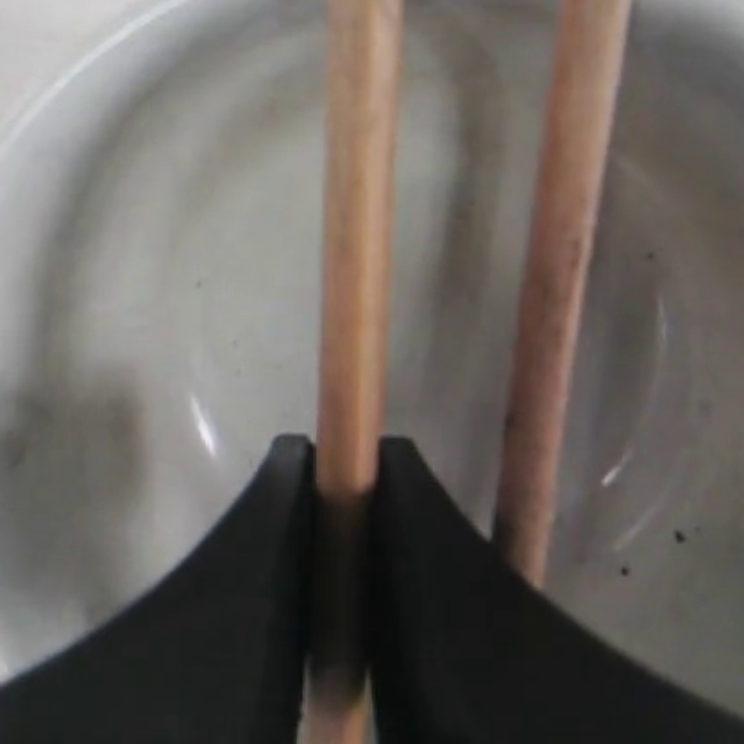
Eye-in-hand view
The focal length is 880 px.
<question>How far must the fingertips go to be at the bowl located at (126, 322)?</question>
<answer>My estimate: 5.2 centimetres.</answer>
